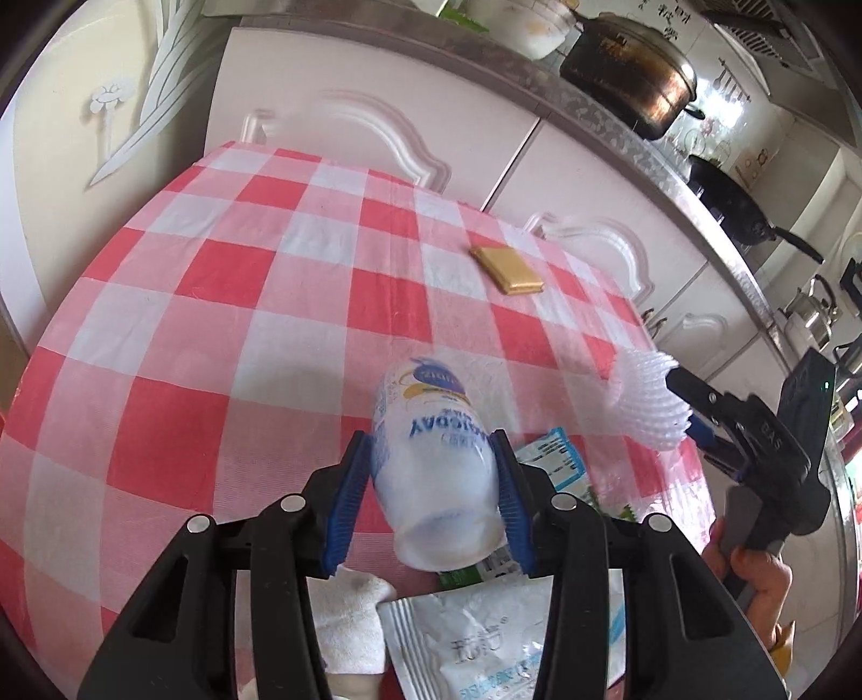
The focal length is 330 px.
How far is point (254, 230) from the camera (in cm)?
20.4
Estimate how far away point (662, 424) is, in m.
0.202
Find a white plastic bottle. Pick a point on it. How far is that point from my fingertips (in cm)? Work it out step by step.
Where the fingertips would meet: pixel (432, 442), depth: about 13.1 cm
White plastic bottle: pixel (432, 467), depth: about 8.6 cm
Forward = object depth - fingertip depth = 8.6 - 13.1 = -4.5 cm
Right of the fingertips: about 0.0 cm
Down from the fingertips: about -0.5 cm
Total distance = sqrt(forward^2 + right^2 + down^2) = sqrt((-4.5)^2 + 0.0^2 + (-0.5)^2) = 4.5 cm
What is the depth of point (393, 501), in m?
0.085
